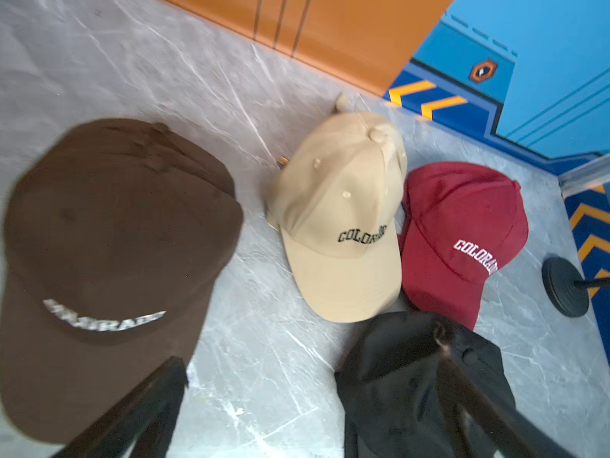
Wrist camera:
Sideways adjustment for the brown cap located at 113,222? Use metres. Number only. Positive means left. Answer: +0.137
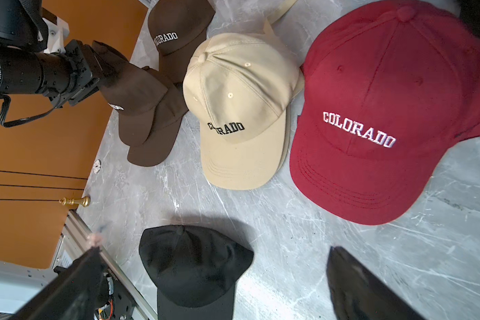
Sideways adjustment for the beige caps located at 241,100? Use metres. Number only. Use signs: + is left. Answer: -0.039
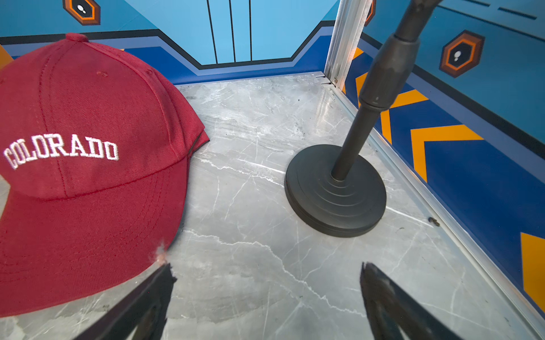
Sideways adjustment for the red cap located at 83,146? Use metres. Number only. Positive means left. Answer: +0.153
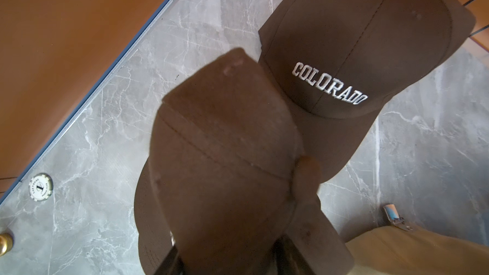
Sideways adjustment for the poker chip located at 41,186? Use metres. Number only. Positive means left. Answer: +0.303
